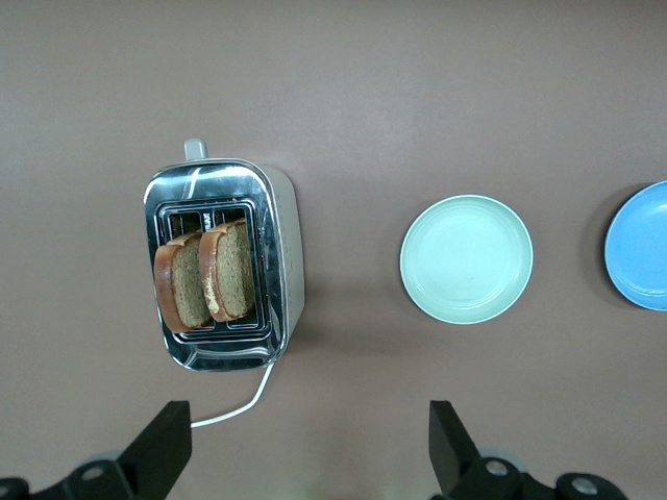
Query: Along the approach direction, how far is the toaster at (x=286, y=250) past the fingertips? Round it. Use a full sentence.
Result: To be level with the toaster at (x=286, y=250), the gripper must still advance 33 centimeters.
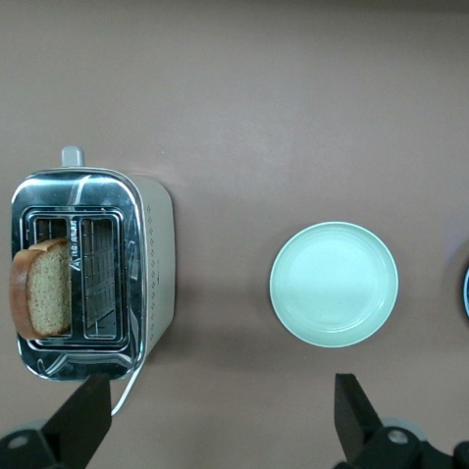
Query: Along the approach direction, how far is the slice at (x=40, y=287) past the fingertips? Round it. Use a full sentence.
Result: To be level with the slice at (x=40, y=287), the gripper must still advance 24 centimeters.
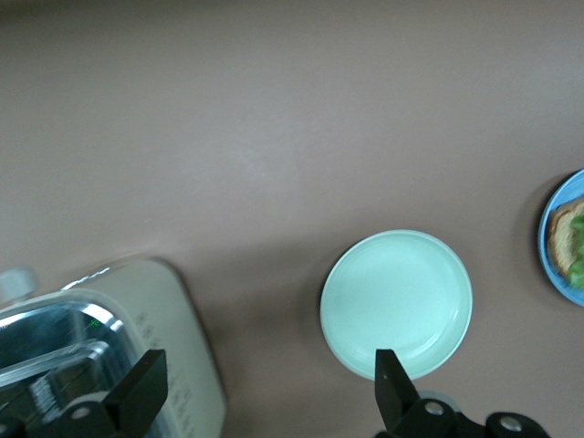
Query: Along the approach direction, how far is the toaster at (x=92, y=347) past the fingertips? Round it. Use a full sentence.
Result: To be level with the toaster at (x=92, y=347), the gripper must still advance 11 centimeters.
